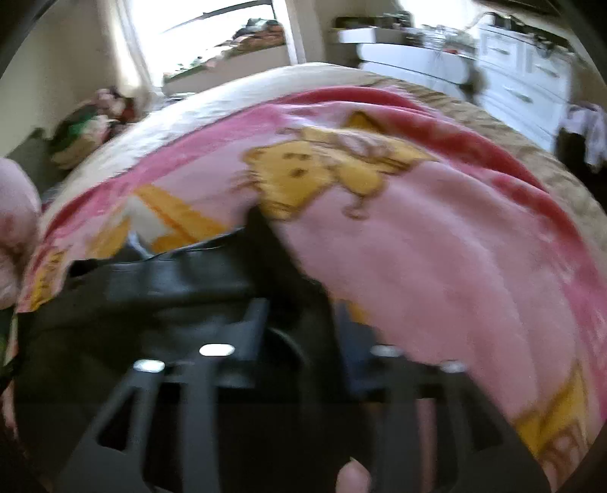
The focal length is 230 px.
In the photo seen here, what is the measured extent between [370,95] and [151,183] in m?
0.402

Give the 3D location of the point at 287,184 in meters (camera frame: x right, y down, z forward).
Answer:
(-0.014, -0.063, 0.222)

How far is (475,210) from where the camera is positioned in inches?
5.99

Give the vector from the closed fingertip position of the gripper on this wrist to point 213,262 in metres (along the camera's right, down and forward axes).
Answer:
(-0.068, -0.026, 0.040)

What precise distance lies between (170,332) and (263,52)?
2.674m

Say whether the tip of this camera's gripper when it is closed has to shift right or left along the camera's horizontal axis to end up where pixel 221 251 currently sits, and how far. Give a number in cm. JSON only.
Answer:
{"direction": "left", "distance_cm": 6.4}

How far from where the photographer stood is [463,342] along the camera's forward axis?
100mm

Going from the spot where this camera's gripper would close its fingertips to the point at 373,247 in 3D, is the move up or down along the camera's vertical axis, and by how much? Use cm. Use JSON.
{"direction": "up", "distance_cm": 3.8}

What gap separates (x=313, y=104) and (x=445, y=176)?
0.309 m

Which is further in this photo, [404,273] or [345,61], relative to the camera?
[345,61]

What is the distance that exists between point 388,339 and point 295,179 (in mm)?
171

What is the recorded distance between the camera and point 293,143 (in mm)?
283

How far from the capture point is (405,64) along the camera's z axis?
1.059 m

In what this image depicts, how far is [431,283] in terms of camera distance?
128 millimetres

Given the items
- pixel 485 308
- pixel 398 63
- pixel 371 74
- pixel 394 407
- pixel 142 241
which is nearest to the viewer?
pixel 394 407

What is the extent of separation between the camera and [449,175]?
17.8 cm

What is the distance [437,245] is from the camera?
142mm

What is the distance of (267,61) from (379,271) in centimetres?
264.8

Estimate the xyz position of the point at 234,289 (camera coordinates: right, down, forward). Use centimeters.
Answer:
(-4.5, 2.7, 15.0)

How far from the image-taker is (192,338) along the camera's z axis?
0.415 feet

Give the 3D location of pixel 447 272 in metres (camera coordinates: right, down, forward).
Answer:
(0.094, 0.015, 0.129)

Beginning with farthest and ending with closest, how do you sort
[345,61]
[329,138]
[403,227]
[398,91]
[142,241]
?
1. [345,61]
2. [398,91]
3. [329,138]
4. [142,241]
5. [403,227]

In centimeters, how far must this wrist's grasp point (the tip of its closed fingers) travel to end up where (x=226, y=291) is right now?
5.7

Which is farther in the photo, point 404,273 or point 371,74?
point 371,74

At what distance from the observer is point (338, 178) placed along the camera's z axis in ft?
0.699

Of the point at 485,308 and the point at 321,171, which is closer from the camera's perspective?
the point at 485,308

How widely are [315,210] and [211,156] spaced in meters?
0.220
